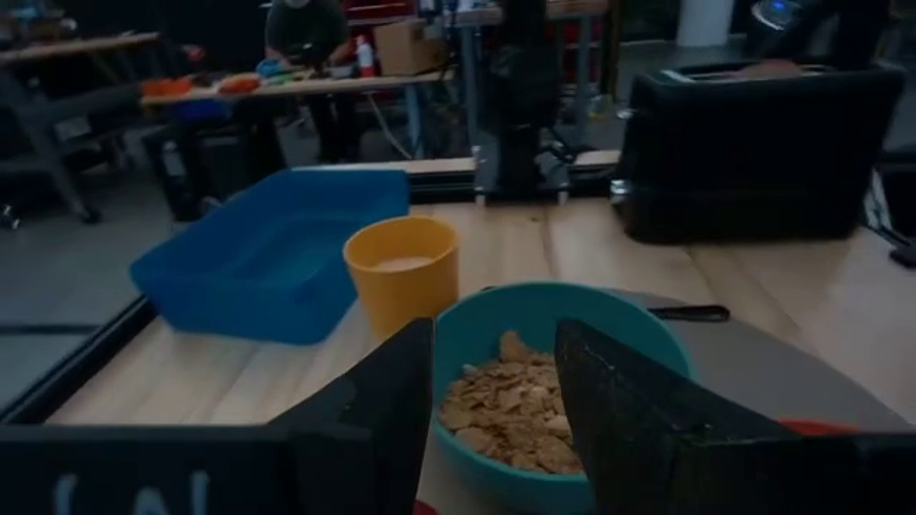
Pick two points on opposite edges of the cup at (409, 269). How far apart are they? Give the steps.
Actual size ≈ 6.9 cm
Edge pixels: (357, 290), (456, 251)
Size in the image = sqrt((456 - 357)^2 + (290 - 251)^2) = 106 px
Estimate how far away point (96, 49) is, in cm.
320.2
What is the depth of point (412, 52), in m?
2.45
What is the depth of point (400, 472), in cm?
7.2
